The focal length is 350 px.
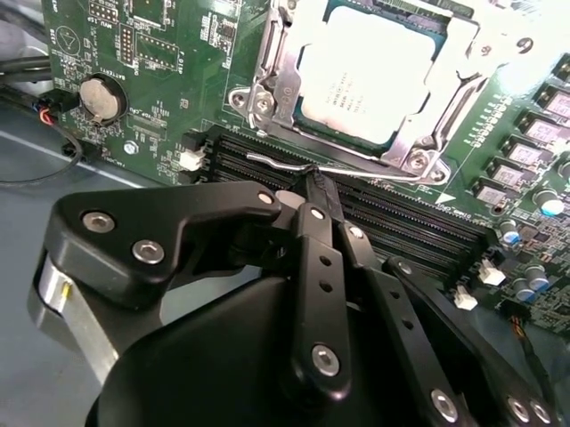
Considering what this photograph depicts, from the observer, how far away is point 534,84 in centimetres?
12.7

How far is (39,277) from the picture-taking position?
0.078 metres

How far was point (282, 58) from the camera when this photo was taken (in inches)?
5.42

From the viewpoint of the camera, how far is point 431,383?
0.072 meters

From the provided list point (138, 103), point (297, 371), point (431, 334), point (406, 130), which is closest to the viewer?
point (297, 371)

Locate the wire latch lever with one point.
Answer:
(276, 163)

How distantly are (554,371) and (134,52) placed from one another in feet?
0.818

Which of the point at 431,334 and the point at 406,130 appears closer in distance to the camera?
the point at 431,334

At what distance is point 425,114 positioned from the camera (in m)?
0.137

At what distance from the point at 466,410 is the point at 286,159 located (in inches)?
4.82

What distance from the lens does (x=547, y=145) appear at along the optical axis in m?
0.137

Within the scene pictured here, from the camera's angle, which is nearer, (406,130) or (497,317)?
(406,130)

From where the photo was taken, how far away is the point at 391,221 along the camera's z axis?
17.3cm

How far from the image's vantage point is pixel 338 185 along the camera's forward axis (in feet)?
0.551

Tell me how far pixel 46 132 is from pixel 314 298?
0.203 meters

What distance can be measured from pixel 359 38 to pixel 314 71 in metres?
0.020

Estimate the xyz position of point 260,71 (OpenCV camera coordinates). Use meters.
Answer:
(-0.010, -0.057, 0.143)

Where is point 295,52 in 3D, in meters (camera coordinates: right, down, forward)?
(0.004, -0.061, 0.135)
